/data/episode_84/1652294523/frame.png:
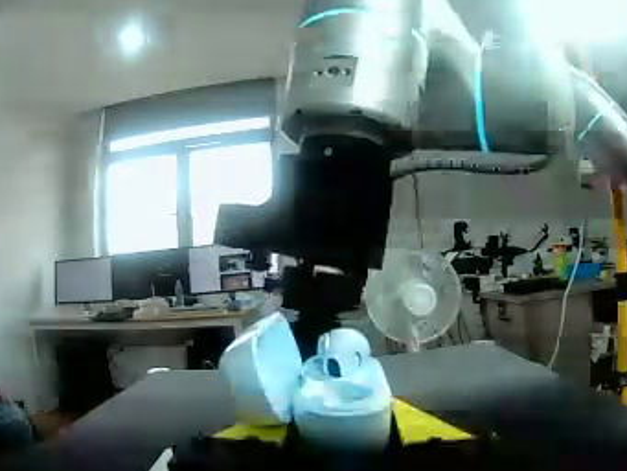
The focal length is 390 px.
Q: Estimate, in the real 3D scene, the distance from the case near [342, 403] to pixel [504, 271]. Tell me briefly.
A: The distance separating the case near [342, 403] and pixel [504, 271] is roughly 1.97 m.
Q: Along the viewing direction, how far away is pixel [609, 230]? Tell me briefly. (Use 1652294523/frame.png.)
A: Seen from the camera, pixel [609, 230] lies at a depth of 2.60 m.
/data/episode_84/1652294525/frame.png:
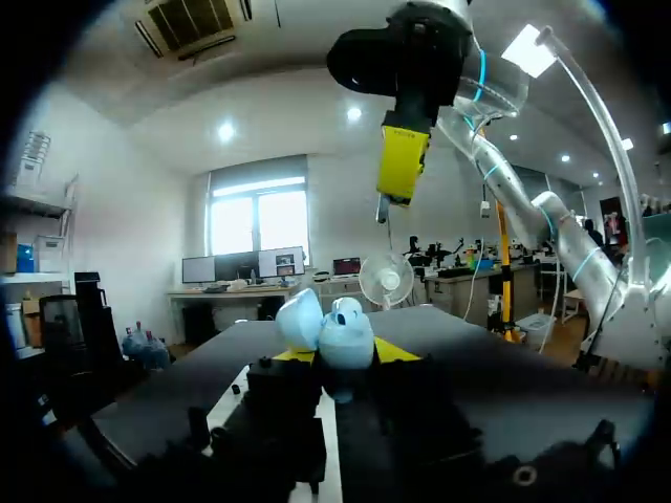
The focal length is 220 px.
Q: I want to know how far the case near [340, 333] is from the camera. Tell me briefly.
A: The case near [340, 333] has a depth from the camera of 0.09 m.
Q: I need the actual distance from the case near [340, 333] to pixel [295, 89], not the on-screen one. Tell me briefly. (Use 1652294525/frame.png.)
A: Taking depth into account, the case near [340, 333] and pixel [295, 89] are 2.24 m apart.
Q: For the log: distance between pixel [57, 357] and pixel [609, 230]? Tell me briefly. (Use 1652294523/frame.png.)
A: Measured in 3D, the distance from pixel [57, 357] to pixel [609, 230] is 4.64 m.
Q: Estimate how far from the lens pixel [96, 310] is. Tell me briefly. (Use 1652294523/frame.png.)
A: Looking through the camera, pixel [96, 310] is about 2.45 m away.
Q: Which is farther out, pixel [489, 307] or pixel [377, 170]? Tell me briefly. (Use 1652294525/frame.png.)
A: Comparing pixel [489, 307] with pixel [377, 170], the object at greater depth is pixel [377, 170].
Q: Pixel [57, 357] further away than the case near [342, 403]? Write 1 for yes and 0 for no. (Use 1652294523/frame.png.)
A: 1
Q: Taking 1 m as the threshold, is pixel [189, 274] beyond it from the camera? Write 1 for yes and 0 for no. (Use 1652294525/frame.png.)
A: 1
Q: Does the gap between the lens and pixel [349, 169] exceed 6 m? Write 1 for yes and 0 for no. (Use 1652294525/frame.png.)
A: 0
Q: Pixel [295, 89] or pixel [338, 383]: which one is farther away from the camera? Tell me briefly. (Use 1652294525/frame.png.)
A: Of pixel [295, 89] and pixel [338, 383], the one farther from the camera is pixel [295, 89].
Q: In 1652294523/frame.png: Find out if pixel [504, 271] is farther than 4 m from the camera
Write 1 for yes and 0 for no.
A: 0
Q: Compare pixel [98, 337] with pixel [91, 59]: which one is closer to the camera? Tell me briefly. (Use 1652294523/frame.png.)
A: Between pixel [98, 337] and pixel [91, 59], the one closer to the camera is pixel [91, 59].
